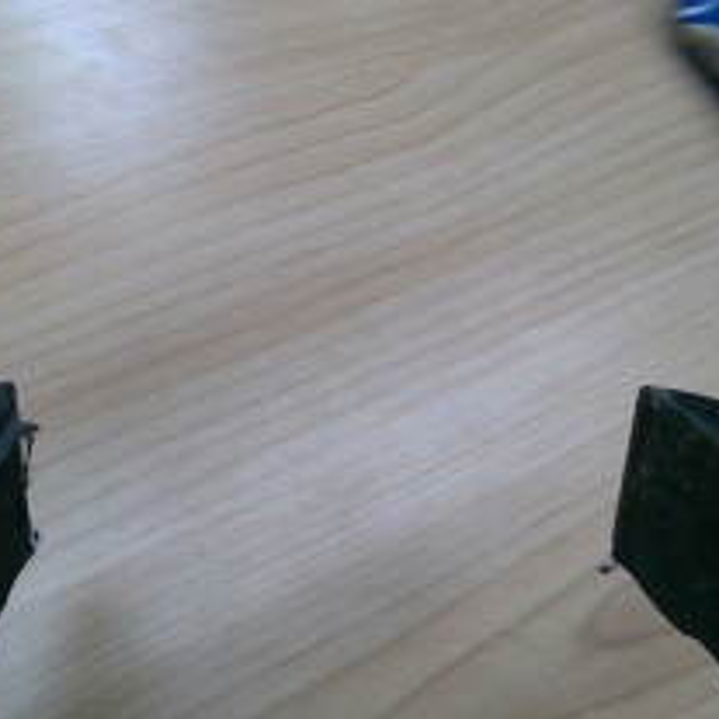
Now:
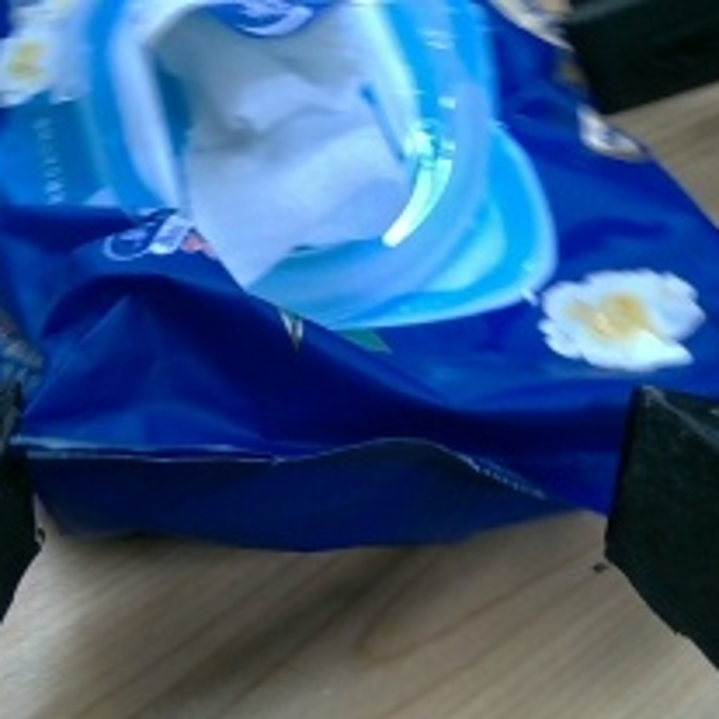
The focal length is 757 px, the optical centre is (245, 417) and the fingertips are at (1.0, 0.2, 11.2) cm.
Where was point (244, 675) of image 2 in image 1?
[468, 639]
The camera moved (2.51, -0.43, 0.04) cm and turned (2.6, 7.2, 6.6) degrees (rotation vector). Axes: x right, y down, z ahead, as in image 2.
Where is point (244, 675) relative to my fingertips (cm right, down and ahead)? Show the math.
Same point in image 1: (468, 639)
Lens distortion: small
With the camera's turn undone = (468, 639) rotated by (-2.6, -7.2, -6.6) degrees = (396, 648)
Shift in x = 396 − 244 = 152 px
Pixels from centre = 396 − 245 = 151 px
Depth = (focal length × move right − pixels from centre × move ahead) / shift = (757 × 2.51 − 151 × 0.04) / 152 = (1900.07 − 6.04) / 152 = 1894.03 / 152 = 12.5 cm
Right of the camera = (x − centre x) × depth / focal length = (244 − 245) × 12.5 / 757 = 0.0 cm
Down from the camera = (y − centre y) × depth / focal length = (675 − 417) × 12.5 / 757 = 4.3 cm
Offset = (right, down, depth) − fingertips = (0.0, 4.3, 12.5) − (1.0, 0.2, 11.2) = (-1.0, 4.1, 1.3) cm
Between the fingers? no
